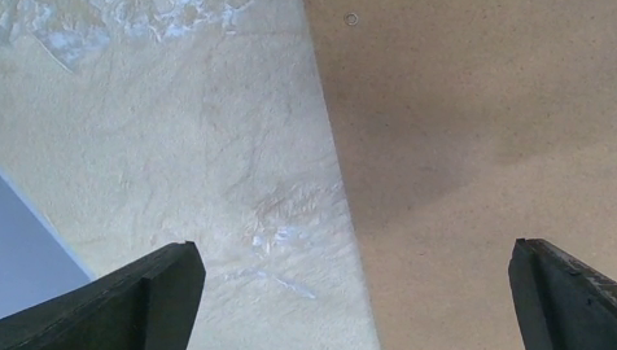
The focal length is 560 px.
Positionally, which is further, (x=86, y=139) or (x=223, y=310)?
(x=223, y=310)

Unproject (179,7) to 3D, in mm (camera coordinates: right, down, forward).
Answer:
(-38, -50, 171)

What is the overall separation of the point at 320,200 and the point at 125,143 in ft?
0.228

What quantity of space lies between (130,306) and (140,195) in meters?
0.102

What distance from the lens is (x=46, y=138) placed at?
207 millimetres

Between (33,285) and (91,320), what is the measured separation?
16.6 cm

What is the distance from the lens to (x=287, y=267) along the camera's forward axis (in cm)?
21.2

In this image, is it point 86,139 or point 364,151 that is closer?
point 364,151

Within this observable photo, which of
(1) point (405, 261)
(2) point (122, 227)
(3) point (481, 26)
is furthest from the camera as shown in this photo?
(2) point (122, 227)

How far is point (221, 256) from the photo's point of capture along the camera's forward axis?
0.709 feet

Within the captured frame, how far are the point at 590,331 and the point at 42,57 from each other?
0.585 ft

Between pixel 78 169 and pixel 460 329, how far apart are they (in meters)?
0.152

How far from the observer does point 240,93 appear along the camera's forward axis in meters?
0.181

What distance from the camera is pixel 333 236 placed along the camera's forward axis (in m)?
0.201

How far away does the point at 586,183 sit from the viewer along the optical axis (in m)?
0.168

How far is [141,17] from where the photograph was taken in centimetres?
17.5

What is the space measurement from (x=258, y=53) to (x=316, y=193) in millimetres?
51

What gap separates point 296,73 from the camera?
0.173 meters

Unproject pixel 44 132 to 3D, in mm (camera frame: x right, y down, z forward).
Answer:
(-90, -15, 205)

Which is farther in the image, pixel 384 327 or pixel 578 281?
pixel 384 327

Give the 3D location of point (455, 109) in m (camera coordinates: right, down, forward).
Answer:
(0.045, -0.020, 0.167)

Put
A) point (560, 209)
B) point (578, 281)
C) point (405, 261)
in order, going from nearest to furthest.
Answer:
point (578, 281) → point (560, 209) → point (405, 261)

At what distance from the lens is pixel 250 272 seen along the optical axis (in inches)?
8.56
